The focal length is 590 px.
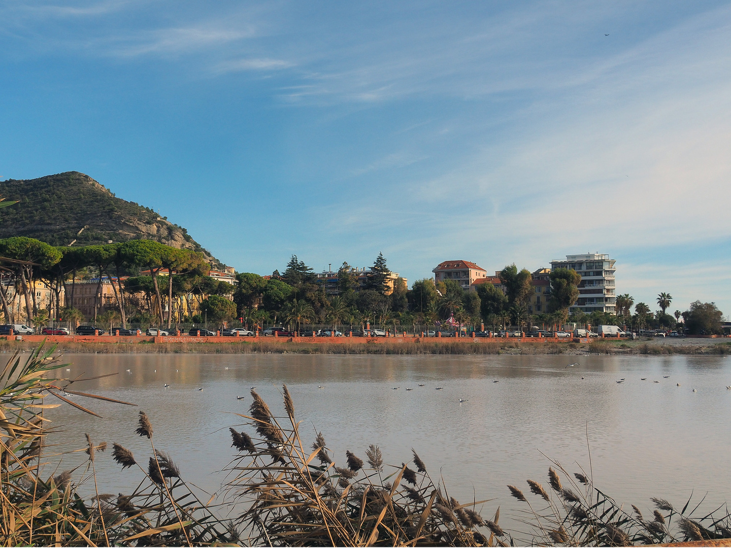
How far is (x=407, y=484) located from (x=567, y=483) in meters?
2.93

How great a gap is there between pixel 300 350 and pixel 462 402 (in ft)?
94.8

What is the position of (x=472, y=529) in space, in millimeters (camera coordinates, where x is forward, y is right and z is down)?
(4423, 792, 1903)

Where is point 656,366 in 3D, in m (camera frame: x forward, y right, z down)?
(40.09, 19.43, 6.20)

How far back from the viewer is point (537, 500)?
8933 millimetres

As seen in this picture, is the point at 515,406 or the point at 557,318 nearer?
the point at 515,406

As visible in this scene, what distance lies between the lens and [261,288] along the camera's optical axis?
76124mm

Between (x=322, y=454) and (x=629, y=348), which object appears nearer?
(x=322, y=454)

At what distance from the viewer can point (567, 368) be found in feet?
124

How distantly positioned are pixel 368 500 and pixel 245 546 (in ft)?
3.11

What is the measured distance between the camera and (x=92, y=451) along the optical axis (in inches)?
177

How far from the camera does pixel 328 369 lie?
33.0 metres

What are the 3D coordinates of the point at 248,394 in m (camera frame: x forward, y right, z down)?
(19.52, -3.87, 3.98)

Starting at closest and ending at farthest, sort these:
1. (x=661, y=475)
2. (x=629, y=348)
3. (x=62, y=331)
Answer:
1. (x=661, y=475)
2. (x=62, y=331)
3. (x=629, y=348)

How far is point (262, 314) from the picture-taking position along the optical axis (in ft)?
223

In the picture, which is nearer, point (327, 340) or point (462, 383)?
point (462, 383)

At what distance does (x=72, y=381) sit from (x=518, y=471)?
8.50 meters

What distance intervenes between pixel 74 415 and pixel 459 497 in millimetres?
10746

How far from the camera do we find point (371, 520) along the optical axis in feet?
13.7

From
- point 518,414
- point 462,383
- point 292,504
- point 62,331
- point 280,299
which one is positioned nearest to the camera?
point 292,504

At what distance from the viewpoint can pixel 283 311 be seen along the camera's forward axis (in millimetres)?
67221

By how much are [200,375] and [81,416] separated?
12.6m

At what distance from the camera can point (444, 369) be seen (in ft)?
114
